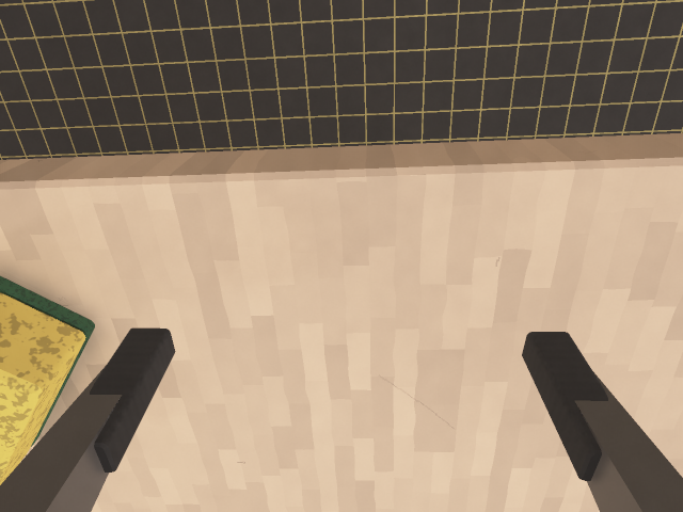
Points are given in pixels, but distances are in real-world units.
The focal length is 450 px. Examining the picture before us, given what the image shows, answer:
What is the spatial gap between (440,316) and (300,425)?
3.32 inches

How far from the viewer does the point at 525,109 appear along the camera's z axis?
803mm

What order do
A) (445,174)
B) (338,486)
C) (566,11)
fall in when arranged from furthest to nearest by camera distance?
(566,11) > (338,486) > (445,174)

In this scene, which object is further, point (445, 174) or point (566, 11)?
point (566, 11)

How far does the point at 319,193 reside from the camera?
0.488ft

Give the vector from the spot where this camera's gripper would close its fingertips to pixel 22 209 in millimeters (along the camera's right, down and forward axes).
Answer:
(-111, -36, 51)

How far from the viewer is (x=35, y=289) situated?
0.173 m

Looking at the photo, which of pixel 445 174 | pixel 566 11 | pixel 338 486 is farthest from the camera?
pixel 566 11

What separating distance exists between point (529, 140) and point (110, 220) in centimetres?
15.1

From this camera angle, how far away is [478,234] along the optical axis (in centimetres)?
15.3

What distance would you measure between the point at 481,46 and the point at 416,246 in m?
0.722

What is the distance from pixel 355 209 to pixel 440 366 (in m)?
0.077

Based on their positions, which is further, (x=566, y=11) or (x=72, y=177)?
(x=566, y=11)

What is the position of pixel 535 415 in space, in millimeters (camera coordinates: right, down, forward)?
(83, 69, 195)

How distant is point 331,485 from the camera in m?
0.226

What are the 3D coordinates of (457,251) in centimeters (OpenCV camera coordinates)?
(4.0, -0.2, 15.7)

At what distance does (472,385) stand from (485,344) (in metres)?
0.023

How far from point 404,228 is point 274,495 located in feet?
0.535

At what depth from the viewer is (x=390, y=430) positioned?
8.03 inches

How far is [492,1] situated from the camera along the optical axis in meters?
0.723

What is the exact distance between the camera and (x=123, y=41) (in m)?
0.776

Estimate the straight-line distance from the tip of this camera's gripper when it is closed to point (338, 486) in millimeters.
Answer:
153

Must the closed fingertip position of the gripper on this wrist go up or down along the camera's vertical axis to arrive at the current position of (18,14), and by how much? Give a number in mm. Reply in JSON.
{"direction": "up", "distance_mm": 426}

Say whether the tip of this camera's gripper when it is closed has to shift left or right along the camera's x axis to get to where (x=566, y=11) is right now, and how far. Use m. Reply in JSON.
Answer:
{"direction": "right", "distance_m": 0.358}

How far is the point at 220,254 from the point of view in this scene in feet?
0.531

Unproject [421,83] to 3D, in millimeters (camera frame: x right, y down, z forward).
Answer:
(138, -300, 789)
